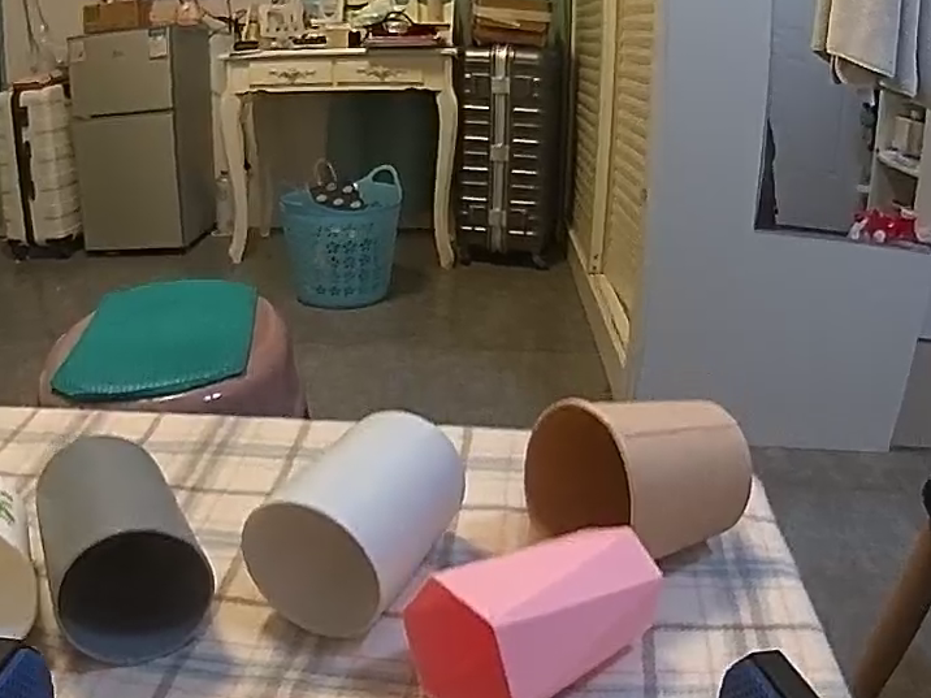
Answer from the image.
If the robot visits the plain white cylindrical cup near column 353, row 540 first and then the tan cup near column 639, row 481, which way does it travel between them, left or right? right
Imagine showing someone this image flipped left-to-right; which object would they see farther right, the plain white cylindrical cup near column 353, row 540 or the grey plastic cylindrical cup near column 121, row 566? the grey plastic cylindrical cup
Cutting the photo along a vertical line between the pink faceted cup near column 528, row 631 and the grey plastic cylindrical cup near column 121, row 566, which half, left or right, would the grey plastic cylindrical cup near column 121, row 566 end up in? left
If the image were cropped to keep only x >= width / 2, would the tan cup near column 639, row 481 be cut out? no
